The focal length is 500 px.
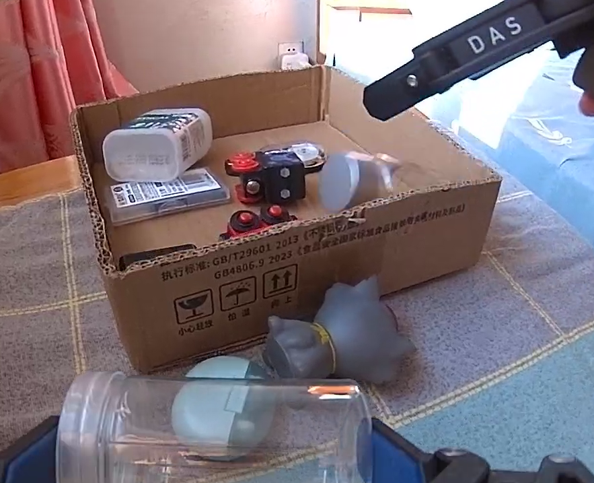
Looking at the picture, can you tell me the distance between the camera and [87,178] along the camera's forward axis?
29.4cm

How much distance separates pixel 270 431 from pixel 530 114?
3.256 feet

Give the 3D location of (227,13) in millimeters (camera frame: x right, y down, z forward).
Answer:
(-186, -702, 1414)

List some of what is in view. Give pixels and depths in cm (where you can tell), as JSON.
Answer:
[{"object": "box", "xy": [288, 271], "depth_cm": 26.7}, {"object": "clear empty plastic jar", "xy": [154, 479]}, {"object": "mint round case", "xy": [221, 412], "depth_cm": 12.0}]

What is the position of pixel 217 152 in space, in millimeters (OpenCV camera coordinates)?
(-71, -82, 451)

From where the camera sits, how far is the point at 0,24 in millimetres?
676

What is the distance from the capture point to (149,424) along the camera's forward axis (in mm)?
115

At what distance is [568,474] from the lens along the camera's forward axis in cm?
8.1

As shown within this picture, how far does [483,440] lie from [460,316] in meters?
0.094

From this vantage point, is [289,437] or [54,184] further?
[54,184]

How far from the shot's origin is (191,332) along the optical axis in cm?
25.9

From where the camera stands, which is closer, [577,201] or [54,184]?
[54,184]

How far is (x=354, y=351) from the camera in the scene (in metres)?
0.249

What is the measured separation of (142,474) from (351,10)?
146.5cm

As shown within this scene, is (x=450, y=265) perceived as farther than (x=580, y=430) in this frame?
Yes

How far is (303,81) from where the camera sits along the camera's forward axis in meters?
0.485

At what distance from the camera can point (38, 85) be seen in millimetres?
784

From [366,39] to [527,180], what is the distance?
0.651 meters
